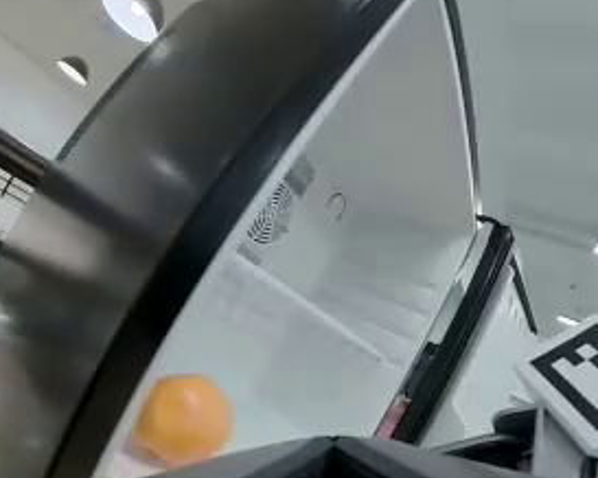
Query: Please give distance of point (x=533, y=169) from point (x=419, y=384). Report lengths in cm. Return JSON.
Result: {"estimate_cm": 375.0}
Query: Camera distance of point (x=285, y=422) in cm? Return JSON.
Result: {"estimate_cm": 44.5}
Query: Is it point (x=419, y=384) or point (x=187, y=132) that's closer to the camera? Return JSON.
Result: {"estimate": "point (x=187, y=132)"}
